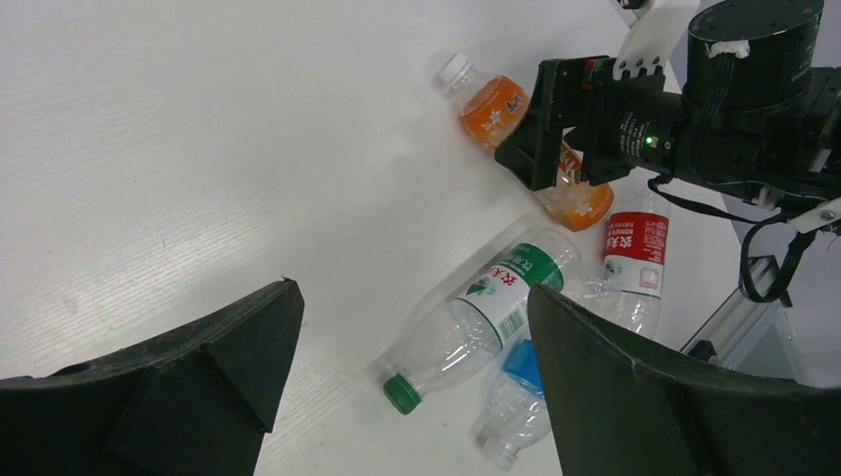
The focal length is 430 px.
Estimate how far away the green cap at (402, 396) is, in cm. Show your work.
Physical size ~ 3.4 cm
Endpoints: (389, 379), (413, 409)
Size in pixels = sqrt((413 - 389)**2 + (409 - 379)**2) = 38 px
Distance from the camera = focal length * physical size / size in pixels = 430 * 3.4 / 38 = 38.5 cm
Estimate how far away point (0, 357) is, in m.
0.278
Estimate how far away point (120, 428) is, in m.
0.063
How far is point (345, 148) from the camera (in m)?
0.385
